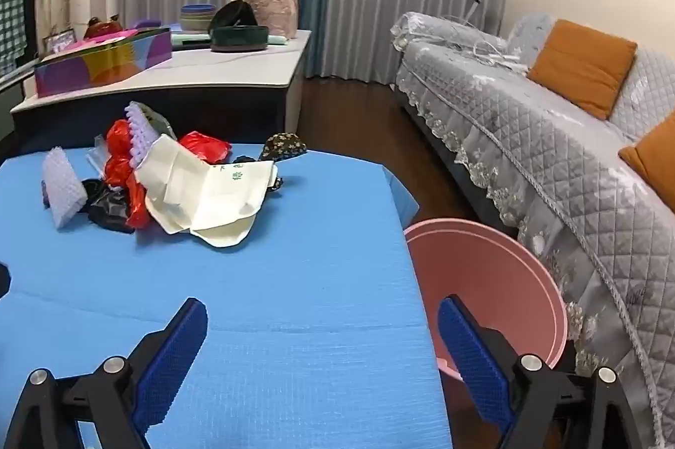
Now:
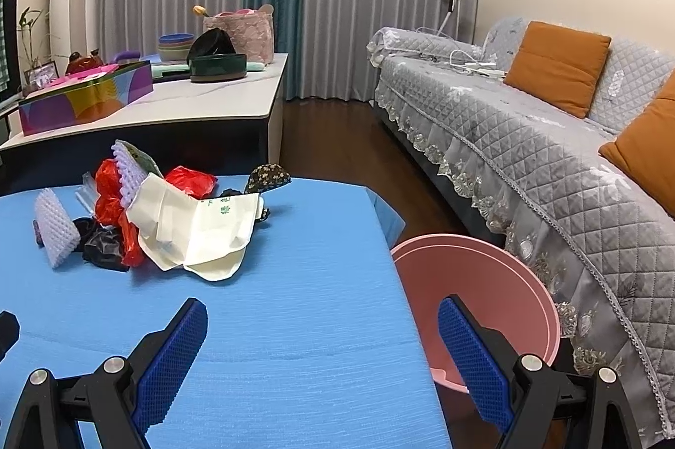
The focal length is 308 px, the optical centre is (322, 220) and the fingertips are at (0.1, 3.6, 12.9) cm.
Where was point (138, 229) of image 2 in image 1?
[146, 190]
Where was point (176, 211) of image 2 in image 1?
[186, 174]
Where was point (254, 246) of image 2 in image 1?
[264, 214]
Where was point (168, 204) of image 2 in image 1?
[179, 166]
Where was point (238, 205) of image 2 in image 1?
[251, 172]
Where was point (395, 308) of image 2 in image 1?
[404, 290]
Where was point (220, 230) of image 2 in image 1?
[230, 195]
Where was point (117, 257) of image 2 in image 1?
[122, 218]
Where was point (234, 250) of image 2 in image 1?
[243, 216]
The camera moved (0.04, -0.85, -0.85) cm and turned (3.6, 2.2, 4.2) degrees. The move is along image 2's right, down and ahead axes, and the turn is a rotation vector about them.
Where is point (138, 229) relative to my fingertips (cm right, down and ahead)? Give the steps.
In image 1: (146, 190)
Lens distortion: too large to triangulate
Depth by eye ≈ 26.2 cm
Right of the camera ≈ -17.9 cm
Down from the camera ≈ 0.9 cm
Offset = (right, down, depth) - fingertips = (-17.9, 0.9, 26.2) - (0.1, 3.6, 12.9) = (-18.0, -2.7, 13.3) cm
If I closed now, would that point be between the fingertips? no
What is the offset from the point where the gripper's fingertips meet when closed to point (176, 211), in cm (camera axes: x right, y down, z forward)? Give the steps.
In image 1: (186, 174)
Lens distortion: small
With the camera's turn undone = (186, 174) rotated by (-3.6, -2.2, -4.2) degrees = (170, 204)
Parallax in y = 204 - 211 = -7 px, too small to triangulate
Depth by eye ≈ 29.0 cm
Right of the camera ≈ -15.0 cm
Down from the camera ≈ -0.9 cm
Offset = (right, down, depth) - fingertips = (-15.0, -0.9, 29.0) - (0.1, 3.6, 12.9) = (-15.1, -4.5, 16.1) cm
If I closed now, would that point be between the fingertips? no
